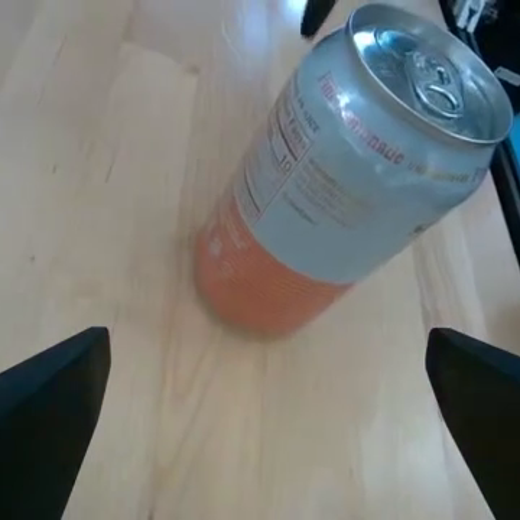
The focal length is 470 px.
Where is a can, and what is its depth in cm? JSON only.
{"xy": [369, 156], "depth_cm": 12.2}
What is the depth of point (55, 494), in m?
0.081
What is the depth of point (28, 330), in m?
0.175
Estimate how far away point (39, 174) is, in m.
0.208
